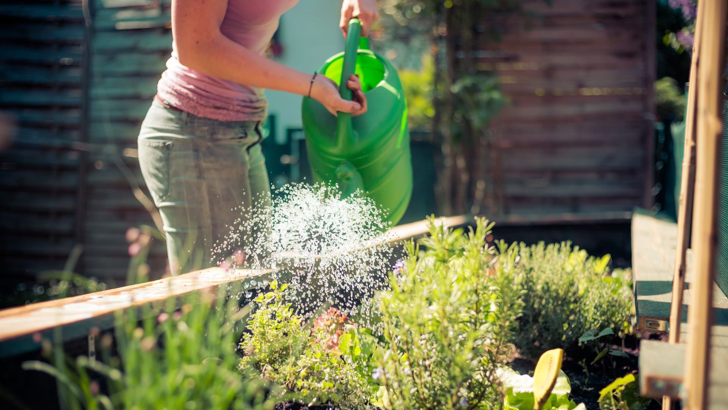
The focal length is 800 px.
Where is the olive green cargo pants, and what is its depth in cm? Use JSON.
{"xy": [200, 179], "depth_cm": 169.6}
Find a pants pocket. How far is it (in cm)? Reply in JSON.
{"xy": [156, 167], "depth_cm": 169.7}
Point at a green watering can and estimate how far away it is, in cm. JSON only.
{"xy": [364, 133], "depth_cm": 178.8}
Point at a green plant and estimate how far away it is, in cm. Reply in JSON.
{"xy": [447, 321], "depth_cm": 128.4}
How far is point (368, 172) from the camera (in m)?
1.821
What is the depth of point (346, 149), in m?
1.763
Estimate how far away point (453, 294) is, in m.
1.276
